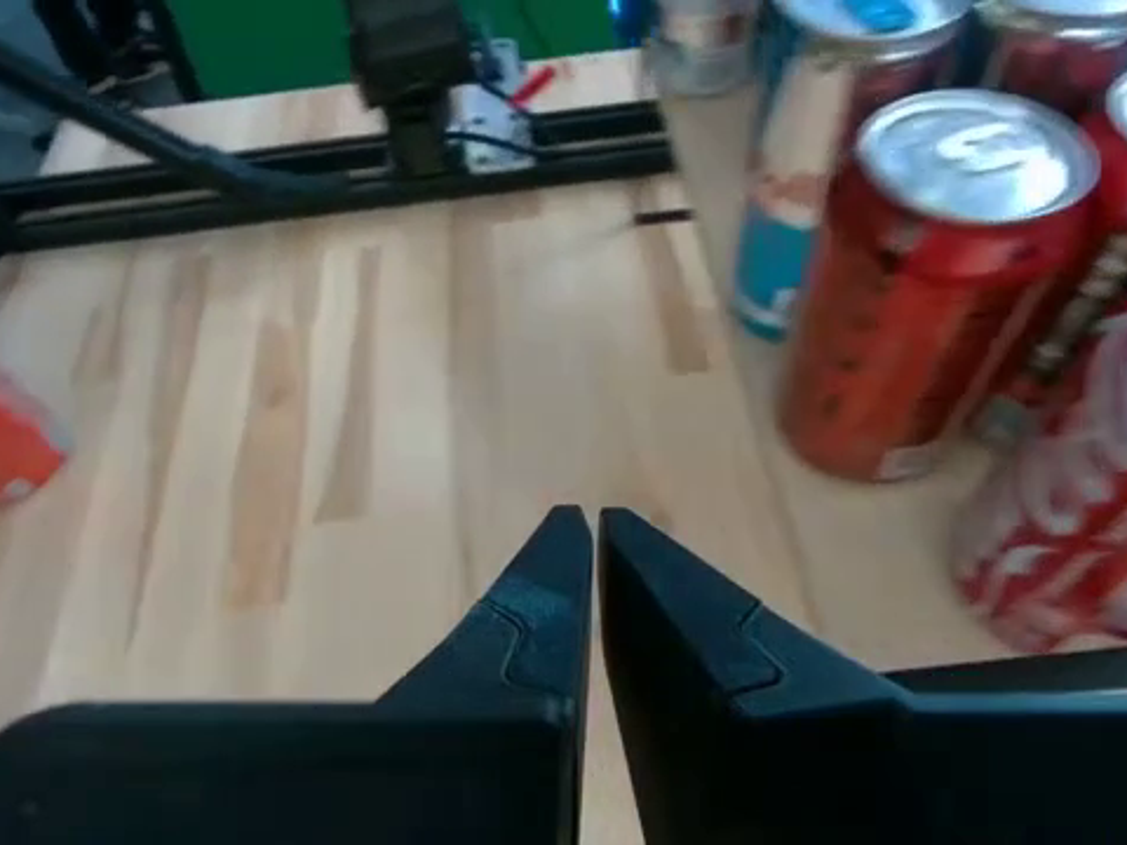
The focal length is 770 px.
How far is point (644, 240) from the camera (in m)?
0.57
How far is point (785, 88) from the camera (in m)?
0.23
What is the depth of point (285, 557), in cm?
44.4
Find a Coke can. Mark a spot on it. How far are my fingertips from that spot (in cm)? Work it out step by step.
Where the fingertips would meet: at (606, 542), depth ≈ 10.9 cm
Coke can: at (963, 186), depth ≈ 18.9 cm
Forward = object depth - fingertip depth = 18.9 - 10.9 = 8.0 cm
Right of the fingertips ≈ 9.7 cm
Down from the fingertips ≈ -7.5 cm
Total distance = √(forward² + right² + down²) = √(8.0² + 9.7² + (-7.5)²) = 14.6 cm
